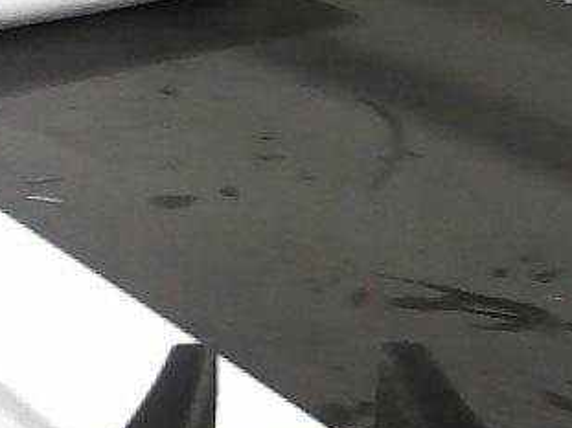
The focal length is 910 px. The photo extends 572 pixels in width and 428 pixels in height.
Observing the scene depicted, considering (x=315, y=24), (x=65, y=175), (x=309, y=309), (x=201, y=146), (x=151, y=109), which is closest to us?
(x=309, y=309)

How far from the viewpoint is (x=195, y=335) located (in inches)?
17.00

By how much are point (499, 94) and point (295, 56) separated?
0.176 meters

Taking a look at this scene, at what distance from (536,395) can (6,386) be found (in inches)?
9.36

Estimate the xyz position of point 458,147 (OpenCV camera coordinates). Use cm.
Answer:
(12.4, -4.7, 64.3)

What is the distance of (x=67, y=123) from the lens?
0.622 meters

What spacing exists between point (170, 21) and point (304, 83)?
17.7cm

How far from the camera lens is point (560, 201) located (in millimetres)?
584

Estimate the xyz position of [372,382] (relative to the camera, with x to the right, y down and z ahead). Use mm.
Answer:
(39, 75, 405)

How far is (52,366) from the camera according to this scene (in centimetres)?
40.2

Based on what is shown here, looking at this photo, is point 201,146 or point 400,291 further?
point 201,146

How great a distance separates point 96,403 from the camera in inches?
14.89

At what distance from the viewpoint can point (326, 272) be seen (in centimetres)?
48.7

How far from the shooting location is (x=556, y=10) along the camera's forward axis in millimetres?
969

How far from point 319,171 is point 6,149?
201mm

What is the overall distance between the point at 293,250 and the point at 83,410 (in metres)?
0.166

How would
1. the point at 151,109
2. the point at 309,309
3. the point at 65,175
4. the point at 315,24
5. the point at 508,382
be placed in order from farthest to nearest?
the point at 315,24, the point at 151,109, the point at 65,175, the point at 309,309, the point at 508,382

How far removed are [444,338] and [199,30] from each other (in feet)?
1.508

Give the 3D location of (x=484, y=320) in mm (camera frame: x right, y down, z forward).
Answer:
(101, 54, 461)

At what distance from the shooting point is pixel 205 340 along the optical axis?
0.428 meters

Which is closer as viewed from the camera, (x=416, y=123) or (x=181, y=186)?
(x=181, y=186)

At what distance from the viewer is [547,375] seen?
1.404 ft

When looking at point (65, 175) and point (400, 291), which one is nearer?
point (400, 291)
